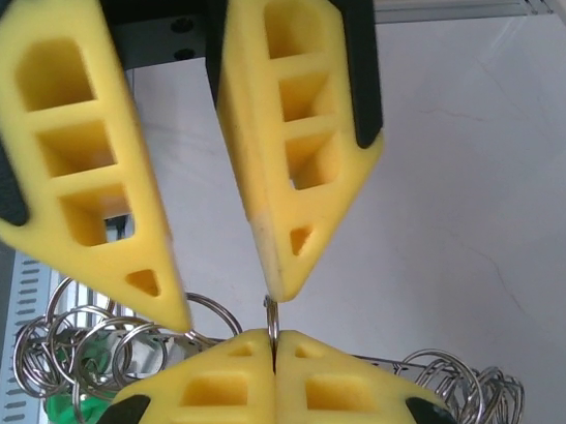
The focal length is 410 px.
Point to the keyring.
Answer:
(271, 313)

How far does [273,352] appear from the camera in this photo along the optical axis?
0.263ft

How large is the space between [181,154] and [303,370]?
46.8cm

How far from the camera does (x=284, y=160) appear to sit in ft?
0.25

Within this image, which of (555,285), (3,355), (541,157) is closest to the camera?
(3,355)

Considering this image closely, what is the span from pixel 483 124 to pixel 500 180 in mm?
91

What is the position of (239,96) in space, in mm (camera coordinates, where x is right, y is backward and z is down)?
(-9, -79, -23)

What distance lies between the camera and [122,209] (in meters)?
0.08

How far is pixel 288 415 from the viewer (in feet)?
0.20

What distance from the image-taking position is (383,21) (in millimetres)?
666

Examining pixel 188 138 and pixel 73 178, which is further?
pixel 188 138

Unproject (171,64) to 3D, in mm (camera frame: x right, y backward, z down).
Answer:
(-161, -574, -212)

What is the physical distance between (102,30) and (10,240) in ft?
0.12

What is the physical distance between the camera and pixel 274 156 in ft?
0.25

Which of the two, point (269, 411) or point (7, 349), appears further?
point (7, 349)

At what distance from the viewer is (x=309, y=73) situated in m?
0.07

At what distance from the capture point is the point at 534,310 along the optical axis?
0.46m

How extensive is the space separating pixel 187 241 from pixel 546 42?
2.131 feet
